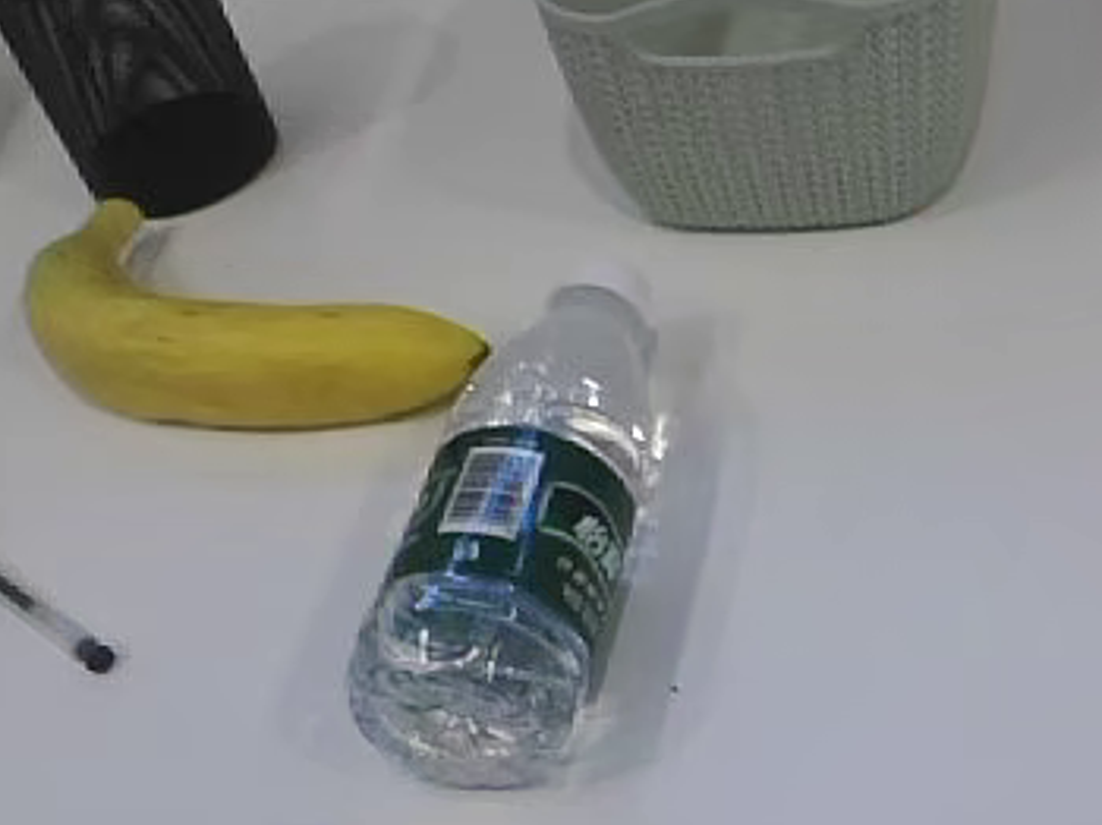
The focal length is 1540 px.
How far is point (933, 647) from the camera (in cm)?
42.9
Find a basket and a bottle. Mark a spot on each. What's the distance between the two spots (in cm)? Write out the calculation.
Basket: at (766, 17), depth ≈ 55.5 cm
Bottle: at (486, 637), depth ≈ 38.7 cm
Difference in the image plane ≈ 22.4 cm
Depth difference = 55.5 − 38.7 = 16.8 cm
Distance = √(difference in the image plane² + depth difference²) = √(22.4² + 16.8²) = 28.0 cm
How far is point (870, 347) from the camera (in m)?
0.517
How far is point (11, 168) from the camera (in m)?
0.672
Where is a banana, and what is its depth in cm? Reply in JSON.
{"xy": [206, 363], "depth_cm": 51.2}
